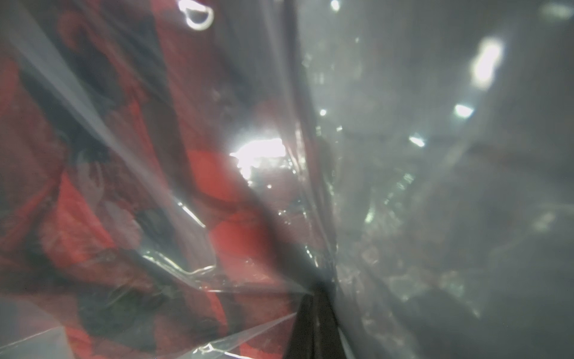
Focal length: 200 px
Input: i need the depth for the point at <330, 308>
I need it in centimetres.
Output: 8.0
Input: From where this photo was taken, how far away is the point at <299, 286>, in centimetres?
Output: 9.3
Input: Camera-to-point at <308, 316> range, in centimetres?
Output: 7.4
